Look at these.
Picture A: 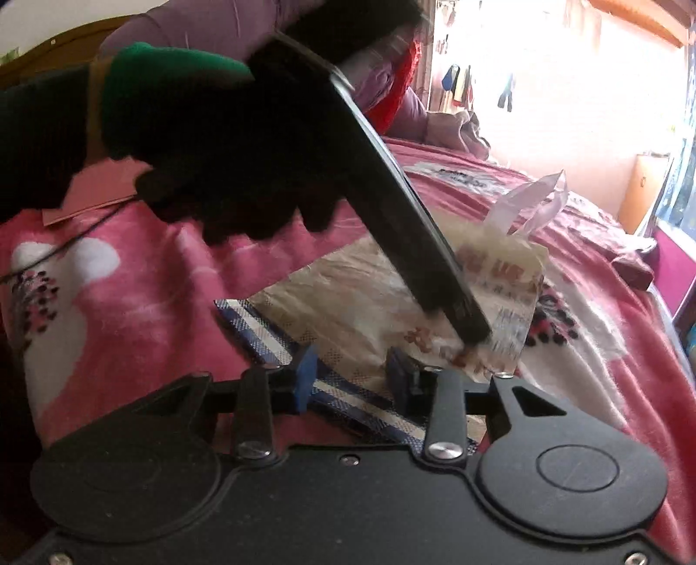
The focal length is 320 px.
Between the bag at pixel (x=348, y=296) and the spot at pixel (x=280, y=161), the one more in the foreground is the spot at pixel (x=280, y=161).
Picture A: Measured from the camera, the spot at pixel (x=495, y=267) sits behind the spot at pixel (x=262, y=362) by 10.0 cm.
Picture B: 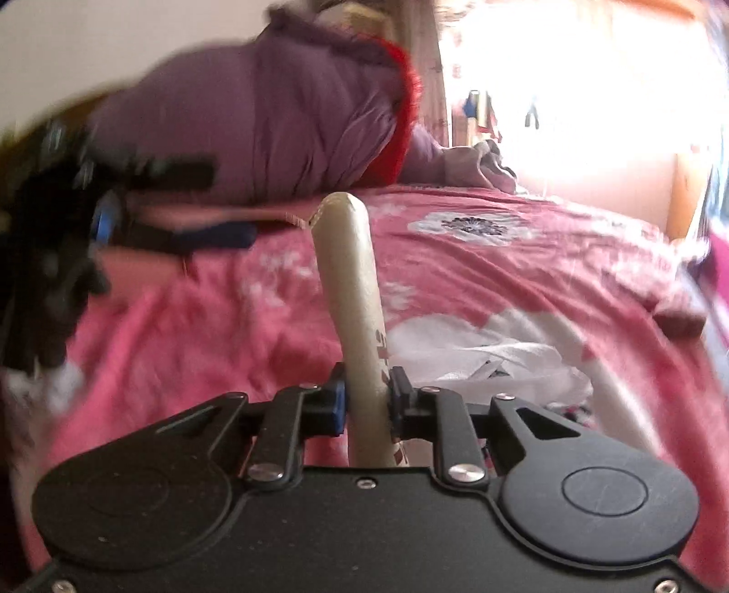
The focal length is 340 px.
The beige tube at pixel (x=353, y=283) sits 11.8 cm from the camera.
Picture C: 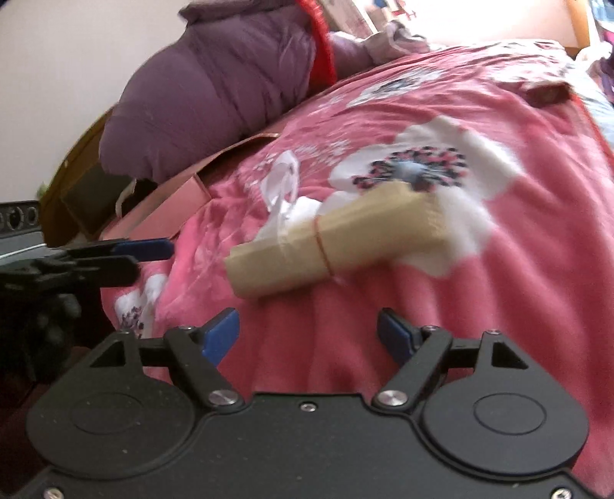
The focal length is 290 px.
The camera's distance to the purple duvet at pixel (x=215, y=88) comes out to 70.6 cm.
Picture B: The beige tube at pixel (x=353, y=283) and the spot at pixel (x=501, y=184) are 105.4 cm apart.
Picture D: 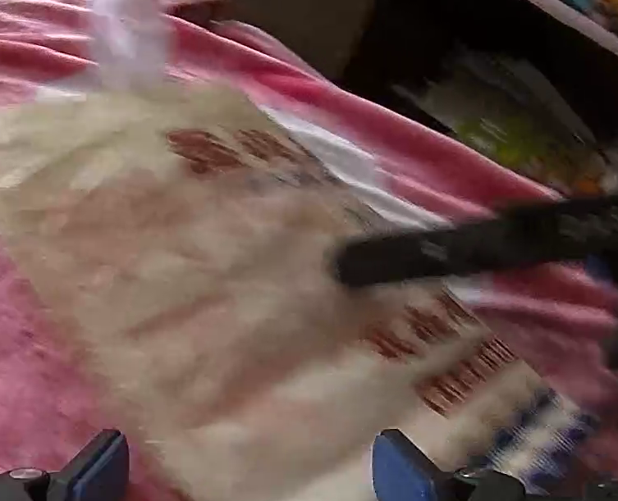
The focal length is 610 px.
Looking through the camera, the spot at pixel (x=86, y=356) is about 17.7 cm away.
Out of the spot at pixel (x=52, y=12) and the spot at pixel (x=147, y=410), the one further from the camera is the spot at pixel (x=52, y=12).
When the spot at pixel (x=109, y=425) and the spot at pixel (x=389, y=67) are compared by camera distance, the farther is the spot at pixel (x=389, y=67).
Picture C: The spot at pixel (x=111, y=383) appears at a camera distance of 5.0 cm.
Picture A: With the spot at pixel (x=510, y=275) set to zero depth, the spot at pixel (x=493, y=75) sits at 227.2 cm.
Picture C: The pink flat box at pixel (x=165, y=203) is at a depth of 46.4 cm.
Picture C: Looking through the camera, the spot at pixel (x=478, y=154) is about 21.5 cm away.
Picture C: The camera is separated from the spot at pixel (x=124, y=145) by 65.1 cm.
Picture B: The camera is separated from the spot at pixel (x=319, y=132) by 71.4 cm.
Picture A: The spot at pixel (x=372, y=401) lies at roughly 14.4 cm from the camera.
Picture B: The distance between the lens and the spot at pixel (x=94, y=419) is 16.9 cm.
